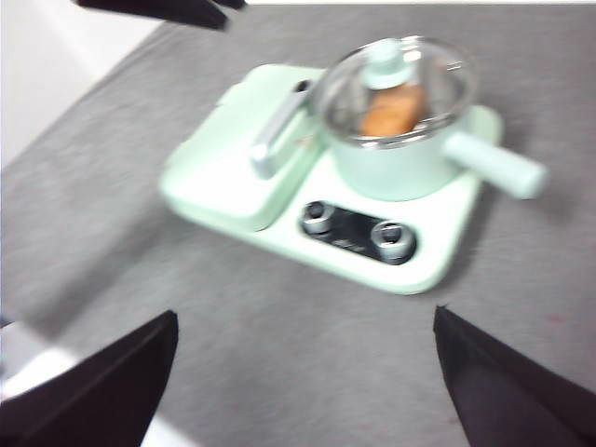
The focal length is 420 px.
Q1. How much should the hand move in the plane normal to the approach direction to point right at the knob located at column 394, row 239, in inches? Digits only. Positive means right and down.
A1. [3.3, 3.4]

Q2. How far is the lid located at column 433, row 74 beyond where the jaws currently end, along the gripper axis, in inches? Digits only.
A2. 13.0

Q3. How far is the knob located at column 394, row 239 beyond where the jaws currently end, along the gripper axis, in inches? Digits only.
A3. 10.3

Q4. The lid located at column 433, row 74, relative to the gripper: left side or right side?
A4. right

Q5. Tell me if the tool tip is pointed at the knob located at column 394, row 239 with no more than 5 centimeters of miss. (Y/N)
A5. N

